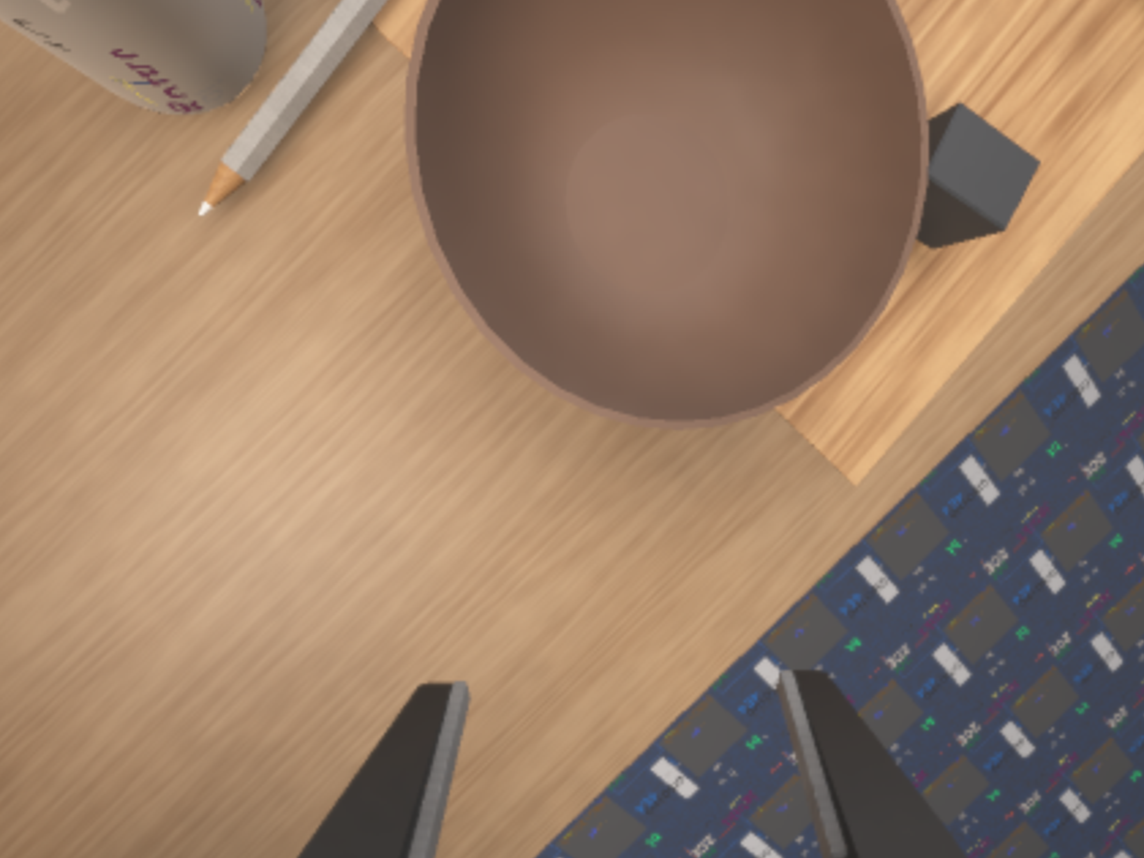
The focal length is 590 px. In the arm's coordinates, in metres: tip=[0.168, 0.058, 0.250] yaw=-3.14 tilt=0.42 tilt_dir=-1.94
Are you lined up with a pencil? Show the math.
Pencil: pixel (306, 74)
Going straight down, the gripper lands at: (560, 487)
Offset right in the image: about -0.084 m
Offset up in the image: about 0.158 m
Image right, in the arm's axes = (cos(yaw), sin(yaw)) = (cos(-3.14), sin(-3.14)) = (-1.000, -0.002)
Image up, in the arm's axes = (-sin(yaw), cos(yaw)) = (0.002, -1.000)
Move = offset right * image right + offset up * image up = -0.084 * (-1.000, -0.002) + 0.158 * (0.002, -1.000) = (0.084, -0.158) m
Target = tip + move = (0.168, 0.058) + (0.084, -0.158) = (0.252, -0.100) m
Distance to move = sqrt(0.084^2 + (-0.158)^2) = 0.179 m
Lined up (within 0.02 m)? 0.179 >= 0.02, so no
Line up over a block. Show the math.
Block: pixel (971, 178)
Going straight down, the gripper lands at: (560, 487)
Offset right in the image: about 0.160 m
Offset up in the image: about 0.124 m
Image right, in the arm's axes = (cos(yaw), sin(yaw)) = (cos(-3.14), sin(-3.14)) = (-1.000, -0.002)
Image up, in the arm's axes = (-sin(yaw), cos(yaw)) = (0.002, -1.000)
Move = offset right * image right + offset up * image up = 0.160 * (-1.000, -0.002) + 0.124 * (0.002, -1.000) = (-0.160, -0.124) m
Target = tip + move = (0.168, 0.058) + (-0.160, -0.124) = (0.008, -0.066) m
Distance to move = sqrt((-0.160)^2 + (-0.124)^2) = 0.202 m
Already lined up (within 0.02 m)? 0.202 >= 0.02, so no
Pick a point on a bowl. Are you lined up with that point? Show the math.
Bowl: pixel (668, 170)
Going straight down, the gripper lands at: (560, 487)
Offset right in the image: about 0.050 m
Offset up in the image: about 0.134 m
Image right, in the arm's axes = (cos(yaw), sin(yaw)) = (cos(-3.14), sin(-3.14)) = (-1.000, -0.002)
Image up, in the arm's axes = (-sin(yaw), cos(yaw)) = (0.002, -1.000)
Move = offset right * image right + offset up * image up = 0.050 * (-1.000, -0.002) + 0.134 * (0.002, -1.000) = (-0.050, -0.134) m
Target = tip + move = (0.168, 0.058) + (-0.050, -0.134) = (0.118, -0.076) m
Distance to move = sqrt((-0.050)^2 + (-0.134)^2) = 0.143 m
Lined up (within 0.02 m)? 0.143 >= 0.02, so no
